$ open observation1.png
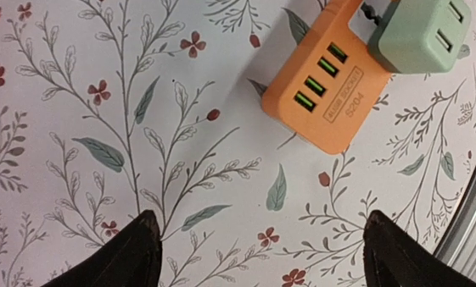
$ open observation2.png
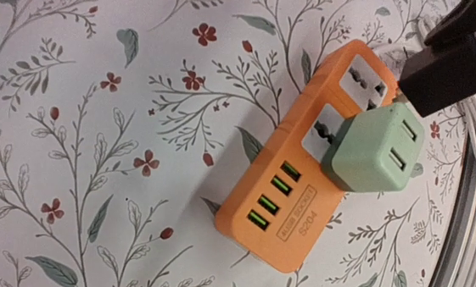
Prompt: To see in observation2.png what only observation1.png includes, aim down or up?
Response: Down

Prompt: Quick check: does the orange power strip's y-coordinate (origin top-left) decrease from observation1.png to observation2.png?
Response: No

